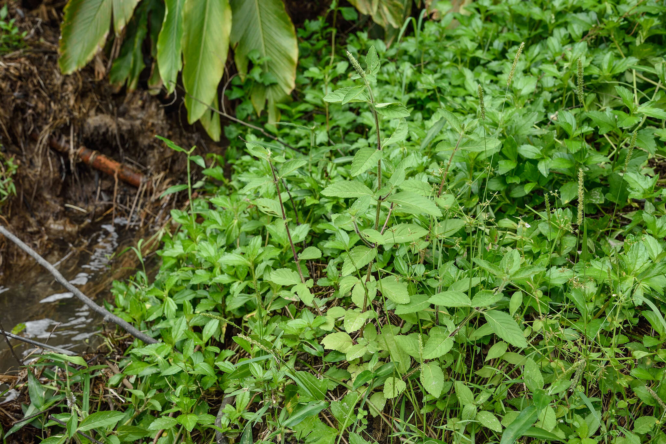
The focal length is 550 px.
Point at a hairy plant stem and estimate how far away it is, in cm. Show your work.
Pixel: (379, 188)
Opposite edges: (363, 311), (369, 84)
Span in the image = √((369 − 363)² + (311 − 84)²) = 227 px
True span ≈ 47.7 cm
Depth = focal length × true span / span in the image = 550 × 47.7 / 227 = 115.6 cm
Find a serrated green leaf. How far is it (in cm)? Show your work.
Pixel: (415, 204)
Opposite edges: (390, 196), (441, 211)
Span in the image = √((441 − 390)² + (211 − 196)²) = 53 px
True span ≈ 10.7 cm
Depth = focal length × true span / span in the image = 550 × 10.7 / 53 = 111.0 cm
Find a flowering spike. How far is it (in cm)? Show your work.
Pixel: (580, 197)
Opposite edges: (579, 225), (580, 168)
Span in the image = √((580 − 579)² + (225 − 168)²) = 57 px
True span ≈ 11.7 cm
Depth = focal length × true span / span in the image = 550 × 11.7 / 57 = 112.9 cm
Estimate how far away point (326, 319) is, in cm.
127.4
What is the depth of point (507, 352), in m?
1.203
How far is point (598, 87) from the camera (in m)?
1.714
